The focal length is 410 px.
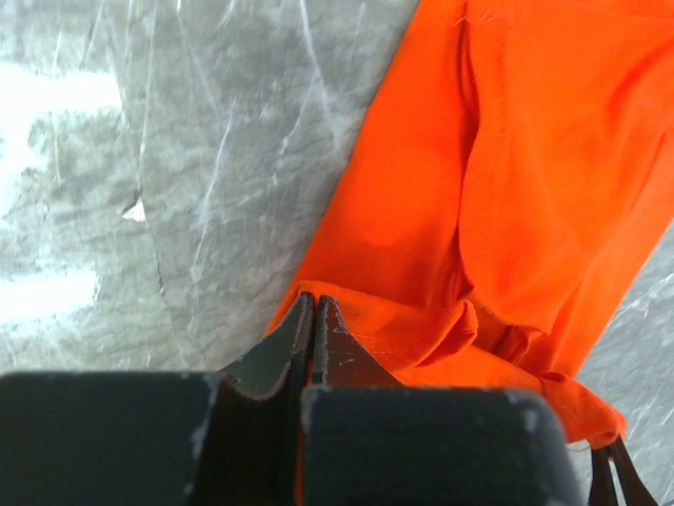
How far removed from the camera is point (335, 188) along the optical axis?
19.0 centimetres

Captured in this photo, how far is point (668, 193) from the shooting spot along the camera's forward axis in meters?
0.262

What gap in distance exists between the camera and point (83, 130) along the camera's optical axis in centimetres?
14.7

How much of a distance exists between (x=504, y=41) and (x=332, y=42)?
7.5 cm

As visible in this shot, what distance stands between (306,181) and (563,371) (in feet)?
0.733

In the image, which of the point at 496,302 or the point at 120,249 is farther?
the point at 496,302

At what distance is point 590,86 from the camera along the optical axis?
0.210 metres

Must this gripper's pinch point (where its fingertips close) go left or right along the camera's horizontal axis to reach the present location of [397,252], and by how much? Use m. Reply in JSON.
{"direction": "right", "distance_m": 0.036}

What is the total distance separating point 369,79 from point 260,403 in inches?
6.54

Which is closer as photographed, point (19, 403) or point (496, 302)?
point (19, 403)

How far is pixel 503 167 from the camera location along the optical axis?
7.59 inches

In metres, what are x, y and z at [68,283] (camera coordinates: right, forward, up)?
(-0.106, 0.162, -0.011)

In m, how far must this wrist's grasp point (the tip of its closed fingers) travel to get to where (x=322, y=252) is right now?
0.049

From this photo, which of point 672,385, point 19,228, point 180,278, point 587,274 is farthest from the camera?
point 672,385

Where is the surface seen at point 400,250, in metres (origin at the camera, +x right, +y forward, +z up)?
(0.032, 0.202, 0.003)

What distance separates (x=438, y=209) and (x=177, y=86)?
0.413ft

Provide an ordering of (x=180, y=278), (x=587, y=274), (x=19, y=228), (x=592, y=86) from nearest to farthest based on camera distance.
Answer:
1. (x=19, y=228)
2. (x=180, y=278)
3. (x=592, y=86)
4. (x=587, y=274)

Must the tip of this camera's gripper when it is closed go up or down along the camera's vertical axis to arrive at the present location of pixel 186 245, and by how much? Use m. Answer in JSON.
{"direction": "up", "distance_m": 0.022}

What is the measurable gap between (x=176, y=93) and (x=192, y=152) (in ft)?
0.073

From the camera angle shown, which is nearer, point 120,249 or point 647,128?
point 120,249

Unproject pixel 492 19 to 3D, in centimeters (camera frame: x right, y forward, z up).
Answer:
(6.7, 17.3, 10.0)

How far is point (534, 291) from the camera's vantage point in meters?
0.221

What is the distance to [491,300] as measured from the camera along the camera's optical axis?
212mm

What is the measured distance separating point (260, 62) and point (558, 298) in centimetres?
19.8

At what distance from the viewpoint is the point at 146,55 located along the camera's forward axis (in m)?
0.147

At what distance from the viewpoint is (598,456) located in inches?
8.53

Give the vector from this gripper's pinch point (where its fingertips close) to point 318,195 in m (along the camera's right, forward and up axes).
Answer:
(-0.002, 0.039, 0.045)
